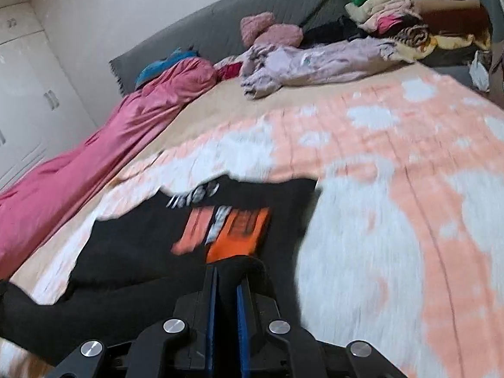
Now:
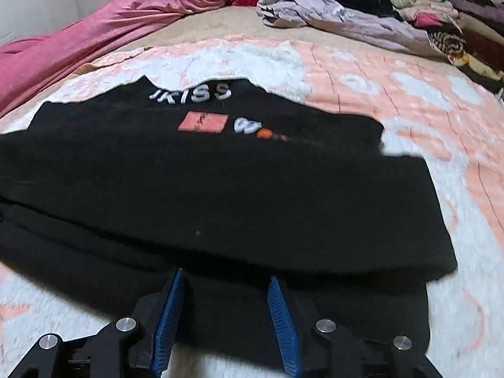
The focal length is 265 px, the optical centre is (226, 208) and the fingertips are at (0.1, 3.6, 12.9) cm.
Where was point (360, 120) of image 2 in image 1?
[296, 183]
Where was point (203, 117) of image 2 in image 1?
[200, 211]
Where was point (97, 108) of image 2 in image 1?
[135, 217]
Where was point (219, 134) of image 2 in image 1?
[208, 223]
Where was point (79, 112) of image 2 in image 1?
[123, 223]
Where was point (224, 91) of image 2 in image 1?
[214, 187]
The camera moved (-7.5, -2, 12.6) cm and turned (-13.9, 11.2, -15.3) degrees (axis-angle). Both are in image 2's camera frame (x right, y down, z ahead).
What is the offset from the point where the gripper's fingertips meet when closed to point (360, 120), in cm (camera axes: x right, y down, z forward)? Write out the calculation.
In image 1: (296, 183)
Lens distortion: too large to triangulate
Depth ≈ 19.9 cm
Right of the camera ≈ 11.6 cm
Down from the camera ≈ -7.6 cm
From the fingertips = (right, down, depth) - fingertips = (11.6, -7.6, 19.9) - (0.1, 3.6, 12.9) = (11.5, -11.2, 7.0) cm
Between the fingers? no
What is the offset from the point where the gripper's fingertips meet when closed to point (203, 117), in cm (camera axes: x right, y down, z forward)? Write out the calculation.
In image 1: (200, 211)
Lens distortion: small
Corrected for the turn = (200, 211) rotated by (13.9, -11.2, 15.3) degrees = (154, 130)
Disparity in x = 154 - 203 = -49 px
Pixels from centre = 154 - 226 = -72 px
Depth = (focal length * move right - pixels from centre * move ahead) / disparity = (265 * (-7.5) - (-72) * 12.6) / (-49) = (-1987.5 - (-907.2)) / (-49) = -1080.3 / (-49) = 22.0 cm
Right of the camera ≈ -1.9 cm
Down from the camera ≈ -7.9 cm
From the fingertips = (right, down, depth) - fingertips = (-1.9, -7.9, 22.0) - (0.1, 3.6, 12.9) = (-2.0, -11.5, 9.1) cm
Between the fingers? no
